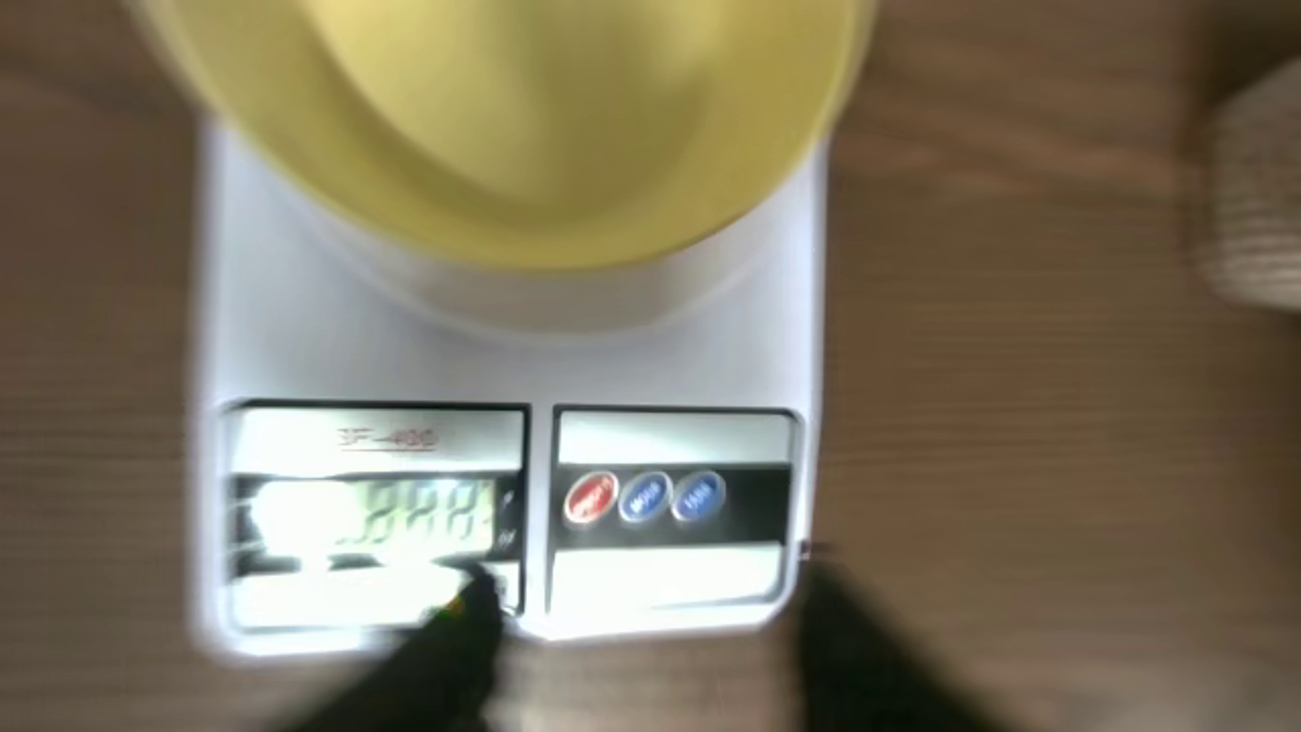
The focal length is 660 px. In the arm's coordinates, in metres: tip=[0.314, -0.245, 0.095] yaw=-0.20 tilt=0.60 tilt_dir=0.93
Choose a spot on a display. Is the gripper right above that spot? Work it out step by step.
Display: pixel (399, 519)
Going straight down, the gripper lands at: (567, 519)
Offset right in the image: about -0.041 m
Offset up in the image: about 0.001 m
Image right, in the arm's axes = (cos(yaw), sin(yaw)) = (cos(-0.20), sin(-0.20)) = (0.980, -0.199)
Image up, in the arm's axes = (-sin(yaw), cos(yaw)) = (0.199, 0.980)
Move = offset right * image right + offset up * image up = -0.041 * (0.980, -0.199) + 0.001 * (0.199, 0.980) = (-0.040, 0.009) m
New position = tip + move = (0.314, -0.245) + (-0.040, 0.009) = (0.274, -0.236) m
Distance to move = sqrt((-0.040)^2 + 0.009^2) = 0.041 m
Lined up (within 0.02 m)? 0.041 >= 0.02, so no
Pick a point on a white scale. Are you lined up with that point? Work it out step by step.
White scale: pixel (562, 436)
Going straight down, the gripper lands at: (567, 519)
Offset right in the image: about -0.002 m
Offset up in the image: about 0.022 m
Image right, in the arm's axes = (cos(yaw), sin(yaw)) = (cos(-0.20), sin(-0.20)) = (0.980, -0.199)
Image up, in the arm's axes = (-sin(yaw), cos(yaw)) = (0.199, 0.980)
Move = offset right * image right + offset up * image up = -0.002 * (0.980, -0.199) + 0.022 * (0.199, 0.980) = (0.002, 0.022) m
New position = tip + move = (0.314, -0.245) + (0.002, 0.022) = (0.316, -0.223) m
Distance to move = sqrt(0.002^2 + 0.022^2) = 0.022 m
Lined up (within 0.02 m)? 0.022 >= 0.02, so no
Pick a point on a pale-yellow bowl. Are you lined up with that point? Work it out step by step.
Pale-yellow bowl: pixel (535, 133)
Going straight down, the gripper lands at: (567, 519)
Offset right in the image: about -0.013 m
Offset up in the image: about 0.089 m
Image right, in the arm's axes = (cos(yaw), sin(yaw)) = (cos(-0.20), sin(-0.20)) = (0.980, -0.199)
Image up, in the arm's axes = (-sin(yaw), cos(yaw)) = (0.199, 0.980)
Move = offset right * image right + offset up * image up = -0.013 * (0.980, -0.199) + 0.089 * (0.199, 0.980) = (0.005, 0.090) m
New position = tip + move = (0.314, -0.245) + (0.005, 0.090) = (0.319, -0.155) m
Distance to move = sqrt(0.005^2 + 0.090^2) = 0.090 m
Lined up (within 0.02 m)? 0.090 >= 0.02, so no
